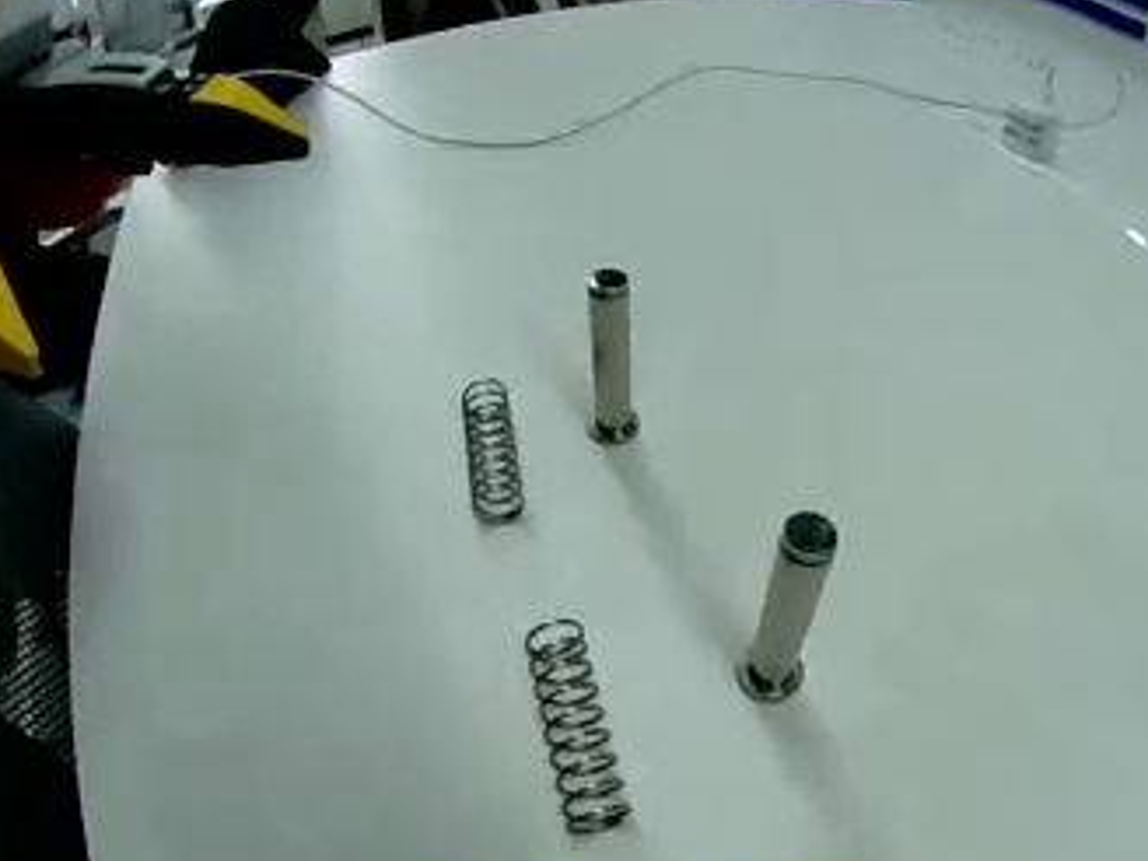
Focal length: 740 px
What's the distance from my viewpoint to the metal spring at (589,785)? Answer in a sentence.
Measured from the camera, the metal spring at (589,785) is 6.5 in away.
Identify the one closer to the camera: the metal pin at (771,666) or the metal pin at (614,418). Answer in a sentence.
Depth-wise, of the metal pin at (771,666) and the metal pin at (614,418), the nearer is the metal pin at (771,666).
